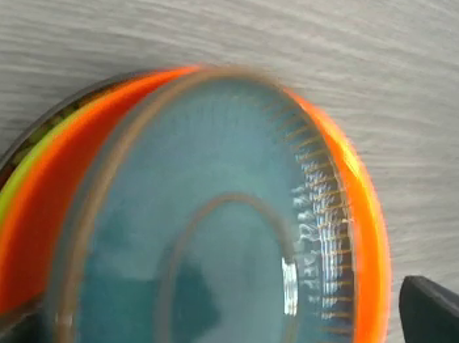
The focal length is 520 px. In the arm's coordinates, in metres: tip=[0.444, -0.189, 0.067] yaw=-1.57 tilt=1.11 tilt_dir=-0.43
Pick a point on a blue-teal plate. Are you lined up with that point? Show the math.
Blue-teal plate: at (199, 306)
Spot straight below the gripper: (233, 283)
Offset right in the image: about -0.013 m
Offset up in the image: about -0.006 m
Image right, in the arm's axes = (cos(yaw), sin(yaw)) = (cos(-1.57), sin(-1.57)) = (0.001, -1.000)
Image up, in the arm's axes = (-sin(yaw), cos(yaw)) = (1.000, 0.001)
Move = offset right * image right + offset up * image up = -0.013 * (0.001, -1.000) + (-0.006) * (1.000, 0.001) = (-0.006, 0.013) m
Goal = tip + move = (0.444, -0.189) + (-0.006, 0.013) = (0.438, -0.176) m
Distance to move = sqrt((-0.006)^2 + 0.013^2) = 0.014 m
Lined up (within 0.02 m)? 0.014 < 0.02, so yes
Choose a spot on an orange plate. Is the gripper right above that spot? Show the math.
Orange plate: at (369, 221)
Spot straight below the gripper: (233, 283)
Offset right in the image: about 0.073 m
Offset up in the image: about 0.022 m
Image right, in the arm's axes = (cos(yaw), sin(yaw)) = (cos(-1.57), sin(-1.57)) = (0.001, -1.000)
Image up, in the arm's axes = (-sin(yaw), cos(yaw)) = (1.000, 0.001)
Move = offset right * image right + offset up * image up = 0.073 * (0.001, -1.000) + 0.022 * (1.000, 0.001) = (0.022, -0.073) m
Goal = tip + move = (0.444, -0.189) + (0.022, -0.073) = (0.466, -0.262) m
Distance to move = sqrt(0.022^2 + (-0.073)^2) = 0.076 m
Lined up (within 0.02 m)? 0.076 >= 0.02, so no
